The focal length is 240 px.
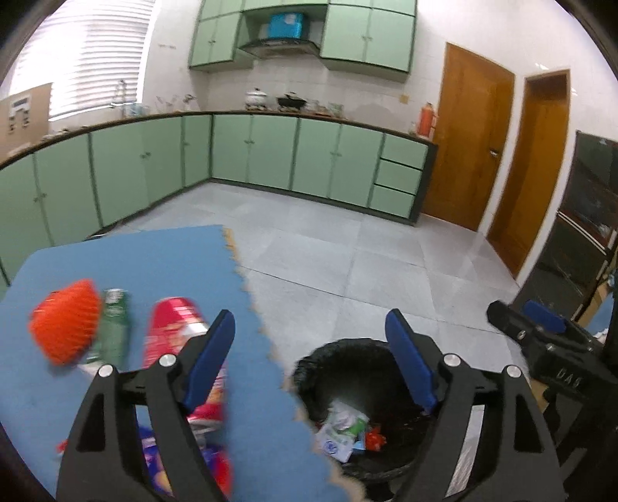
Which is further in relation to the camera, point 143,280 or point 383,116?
point 383,116

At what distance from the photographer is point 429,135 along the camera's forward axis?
1.732 m

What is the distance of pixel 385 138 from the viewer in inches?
68.25

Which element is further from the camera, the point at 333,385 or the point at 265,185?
the point at 265,185

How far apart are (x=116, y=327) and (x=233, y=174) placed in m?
2.340

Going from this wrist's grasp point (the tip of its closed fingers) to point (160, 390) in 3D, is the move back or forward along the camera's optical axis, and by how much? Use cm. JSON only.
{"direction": "back", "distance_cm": 7.7}

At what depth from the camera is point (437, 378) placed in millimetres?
65

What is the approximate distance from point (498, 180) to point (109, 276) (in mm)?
3110

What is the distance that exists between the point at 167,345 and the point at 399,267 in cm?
141.3

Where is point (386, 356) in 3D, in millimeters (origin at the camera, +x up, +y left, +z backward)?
(-248, -181, -513)

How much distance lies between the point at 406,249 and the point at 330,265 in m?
0.676

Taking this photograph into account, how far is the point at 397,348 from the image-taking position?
9.6 centimetres

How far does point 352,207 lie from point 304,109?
1065 millimetres

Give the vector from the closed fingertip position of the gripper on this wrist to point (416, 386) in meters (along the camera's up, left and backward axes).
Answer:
(-0.014, -0.039, 0.059)

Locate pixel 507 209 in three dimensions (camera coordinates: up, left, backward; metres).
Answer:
(0.493, -2.184, -1.950)

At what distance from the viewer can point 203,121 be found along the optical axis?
190.4cm

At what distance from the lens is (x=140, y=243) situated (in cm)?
36.8

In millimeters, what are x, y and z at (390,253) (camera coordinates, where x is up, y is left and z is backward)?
(1, -535, -1557)

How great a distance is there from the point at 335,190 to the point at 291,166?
1.524 ft

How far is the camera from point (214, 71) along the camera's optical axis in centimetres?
215.0

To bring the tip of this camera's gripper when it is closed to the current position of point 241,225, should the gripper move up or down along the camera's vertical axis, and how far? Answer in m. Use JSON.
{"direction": "up", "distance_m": 0.228}

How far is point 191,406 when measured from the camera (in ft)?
0.197

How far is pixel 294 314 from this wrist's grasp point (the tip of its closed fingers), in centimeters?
88.2

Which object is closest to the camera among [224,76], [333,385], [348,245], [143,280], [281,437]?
[281,437]

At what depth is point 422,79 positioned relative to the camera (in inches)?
69.92

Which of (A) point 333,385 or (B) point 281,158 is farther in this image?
(B) point 281,158

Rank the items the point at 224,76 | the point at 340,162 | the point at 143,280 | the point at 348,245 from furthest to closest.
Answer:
the point at 224,76 > the point at 340,162 > the point at 348,245 > the point at 143,280
